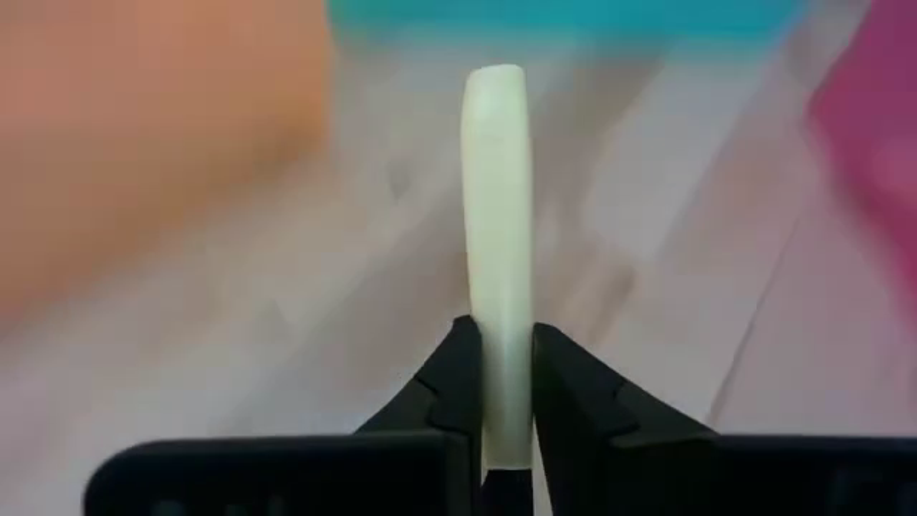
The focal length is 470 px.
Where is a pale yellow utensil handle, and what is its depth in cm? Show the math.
Location: (499, 245)
Endpoints: (493, 66), (508, 469)
Span in pixels = sqrt((508 - 493)^2 + (469 - 66)^2) = 403 px
Physical span: about 8.5 cm
Distance from the camera = focal length * physical span / span in pixels = 470 * 8.5 / 403 = 9.9 cm
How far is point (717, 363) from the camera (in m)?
0.16
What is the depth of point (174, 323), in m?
0.16
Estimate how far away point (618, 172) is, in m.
0.20
